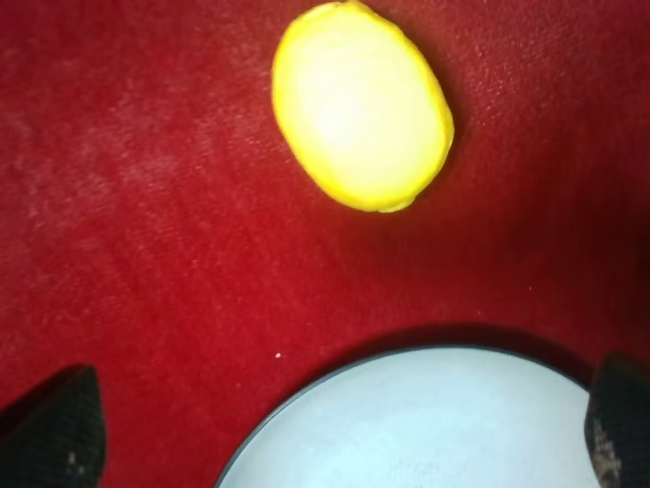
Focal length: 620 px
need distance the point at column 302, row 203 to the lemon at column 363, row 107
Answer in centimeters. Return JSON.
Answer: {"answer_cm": 6.4}
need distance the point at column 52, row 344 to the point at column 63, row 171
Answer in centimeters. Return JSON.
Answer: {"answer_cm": 7.4}
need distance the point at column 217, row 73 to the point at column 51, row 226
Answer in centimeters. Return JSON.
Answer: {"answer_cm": 9.5}
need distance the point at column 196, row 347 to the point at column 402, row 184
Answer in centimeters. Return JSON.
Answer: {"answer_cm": 12.0}
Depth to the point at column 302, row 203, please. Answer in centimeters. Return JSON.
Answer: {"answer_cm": 26.8}
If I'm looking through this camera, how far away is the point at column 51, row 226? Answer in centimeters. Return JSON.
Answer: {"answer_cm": 26.3}
